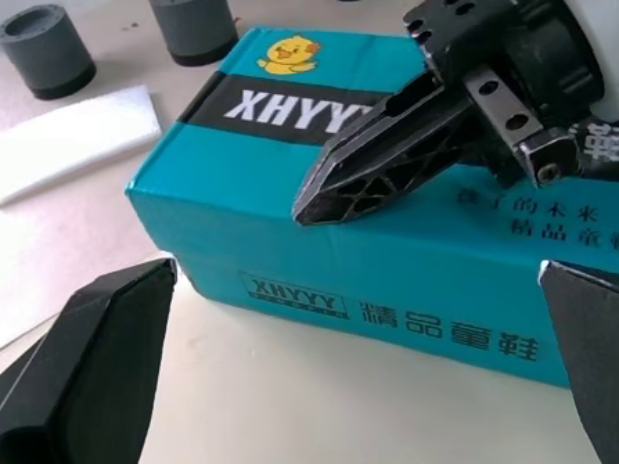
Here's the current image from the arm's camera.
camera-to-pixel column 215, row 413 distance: 10.1 inches
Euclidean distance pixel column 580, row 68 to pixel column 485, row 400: 5.5 inches
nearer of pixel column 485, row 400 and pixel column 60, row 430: Pixel column 60, row 430
